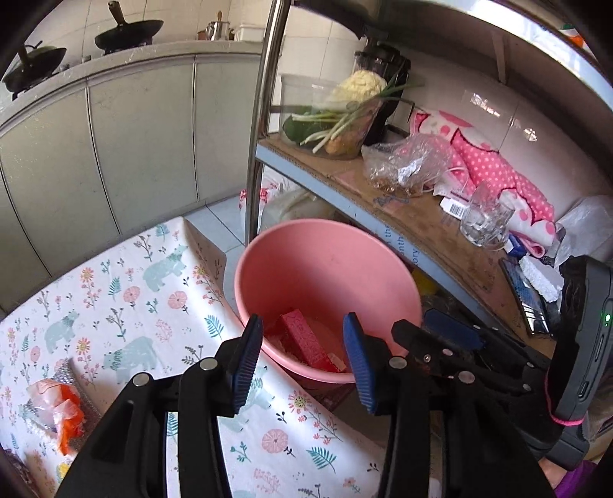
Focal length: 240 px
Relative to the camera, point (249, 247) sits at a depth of 27.2 centimeters.
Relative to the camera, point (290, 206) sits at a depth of 57.2 centimeters.
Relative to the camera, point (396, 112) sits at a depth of 56.0 centimeters.
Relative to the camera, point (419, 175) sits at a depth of 33.5 centimeters.
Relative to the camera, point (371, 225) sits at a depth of 37.8 centimeters.
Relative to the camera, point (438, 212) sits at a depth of 37.7 centimeters.
